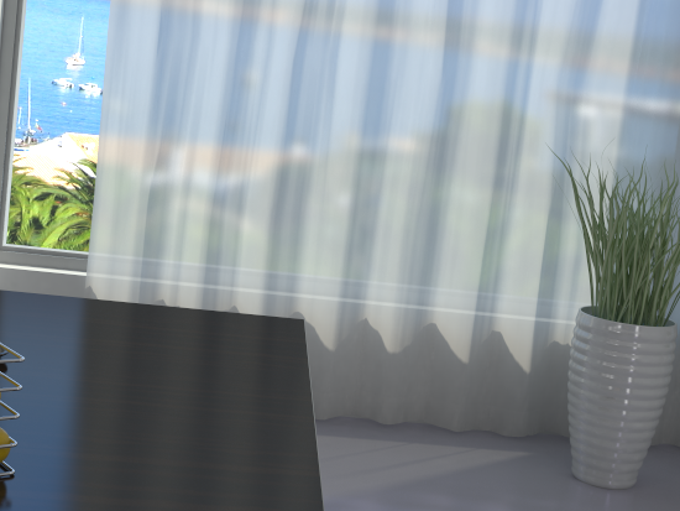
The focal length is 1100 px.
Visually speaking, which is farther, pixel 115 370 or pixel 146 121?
pixel 146 121

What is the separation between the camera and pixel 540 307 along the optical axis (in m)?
4.60

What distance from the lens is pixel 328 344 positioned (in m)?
4.59

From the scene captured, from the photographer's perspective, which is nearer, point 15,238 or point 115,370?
point 115,370

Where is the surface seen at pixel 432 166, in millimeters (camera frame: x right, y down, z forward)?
(382, -369, 4516)

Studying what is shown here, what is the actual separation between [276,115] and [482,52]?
2.93ft

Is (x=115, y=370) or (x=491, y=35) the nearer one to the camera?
(x=115, y=370)

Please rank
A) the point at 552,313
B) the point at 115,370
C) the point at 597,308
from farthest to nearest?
the point at 552,313 → the point at 597,308 → the point at 115,370

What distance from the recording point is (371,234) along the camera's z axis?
459 centimetres

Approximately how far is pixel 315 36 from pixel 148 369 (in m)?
2.80

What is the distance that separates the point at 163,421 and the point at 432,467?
2.74 metres

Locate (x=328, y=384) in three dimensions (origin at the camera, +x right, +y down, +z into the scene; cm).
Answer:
(-5, 54, 461)

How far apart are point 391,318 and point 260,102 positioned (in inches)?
41.2

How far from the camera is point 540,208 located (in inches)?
179

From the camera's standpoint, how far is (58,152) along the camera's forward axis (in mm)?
4652

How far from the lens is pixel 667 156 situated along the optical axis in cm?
459

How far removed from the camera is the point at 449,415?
466 centimetres

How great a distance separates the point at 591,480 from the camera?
164 inches

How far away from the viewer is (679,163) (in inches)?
180

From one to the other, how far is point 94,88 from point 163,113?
385mm

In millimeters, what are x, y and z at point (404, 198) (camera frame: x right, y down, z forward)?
(270, -236, 4533)

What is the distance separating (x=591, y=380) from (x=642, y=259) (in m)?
0.49

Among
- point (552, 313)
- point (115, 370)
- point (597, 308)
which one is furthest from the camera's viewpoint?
point (552, 313)
